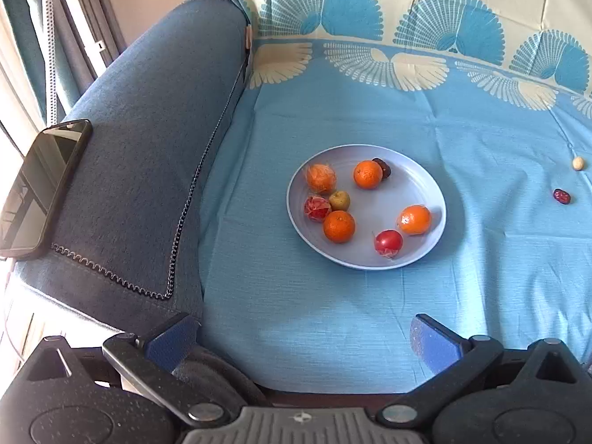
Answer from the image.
1. If a torch held at the camera lights two identical objects, which ends up lit more strongly, the round red fruit @ column 389, row 241 or the black phone @ column 35, row 199?
the black phone
2. To shift the view from the small beige fruit @ column 340, row 201 toward the black phone @ column 35, row 199, should the camera pan right or left?
left
3. Suppose the round red fruit @ column 389, row 241 gets carried past the black phone @ column 35, row 199 to its far side. Would it go right or left across the image?
left
4. Compared with the spot now at the image centre, does the blue cloth @ column 519, row 267 slip out of the picture earlier or later when the camera turns right?
later
5. Set down on a tray, which would leave less free space on it, the round red fruit @ column 389, row 241 or the smooth pale plate @ column 375, row 209?
the smooth pale plate
